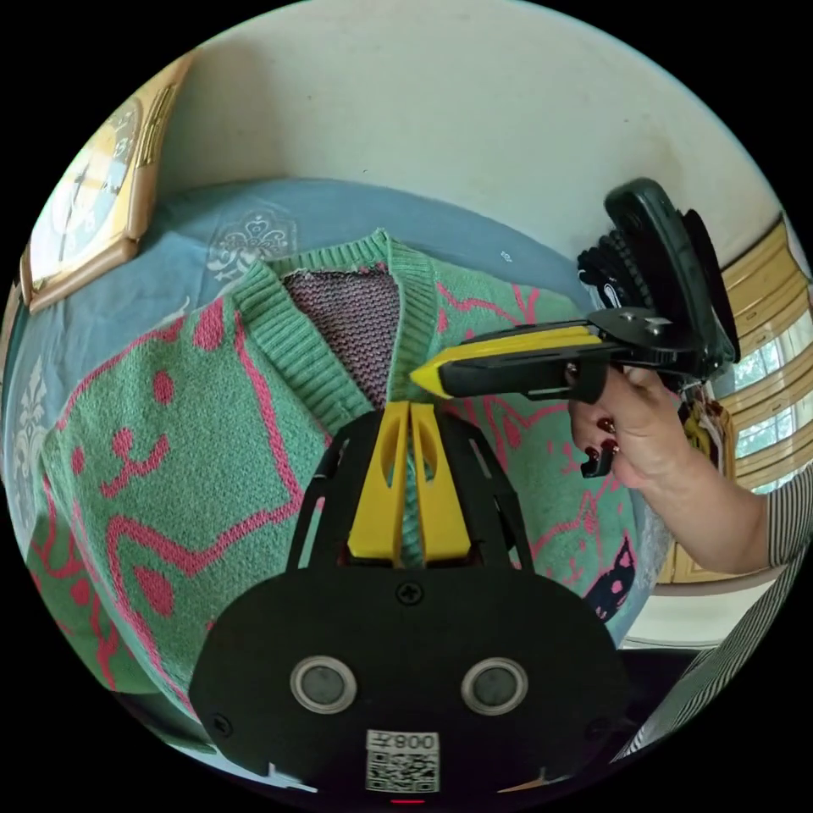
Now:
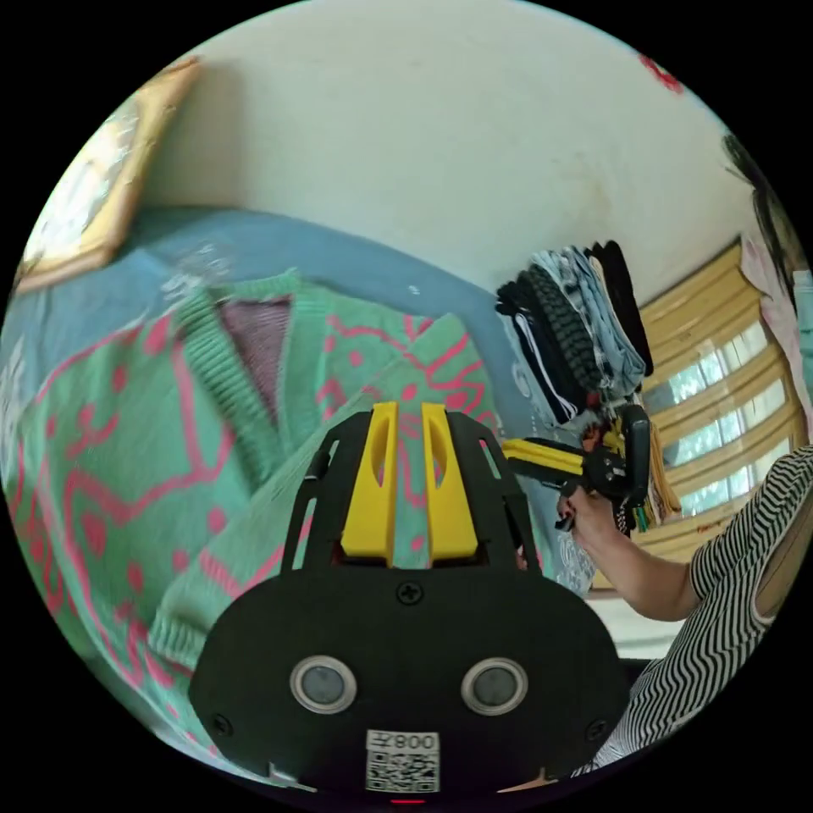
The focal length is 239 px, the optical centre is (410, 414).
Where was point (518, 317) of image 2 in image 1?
[607, 287]
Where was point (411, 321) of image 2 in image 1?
[519, 292]
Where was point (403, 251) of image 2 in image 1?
[481, 214]
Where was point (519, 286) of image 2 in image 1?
[602, 253]
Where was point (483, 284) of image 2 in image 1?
[563, 250]
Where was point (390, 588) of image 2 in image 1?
on the gripper
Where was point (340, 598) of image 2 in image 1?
on the gripper
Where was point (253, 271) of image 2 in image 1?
[325, 238]
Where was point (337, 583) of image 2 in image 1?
on the gripper
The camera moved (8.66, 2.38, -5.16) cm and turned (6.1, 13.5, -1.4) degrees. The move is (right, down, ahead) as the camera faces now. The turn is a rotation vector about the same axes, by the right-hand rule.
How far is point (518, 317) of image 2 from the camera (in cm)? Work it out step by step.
Match in image 1: (607, 287)
Lens distortion: too large to triangulate
Estimated depth ~ 68.9 cm
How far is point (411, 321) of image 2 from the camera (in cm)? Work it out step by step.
Match in image 1: (519, 292)
Lens distortion: too large to triangulate
Estimated depth ~ 40.7 cm
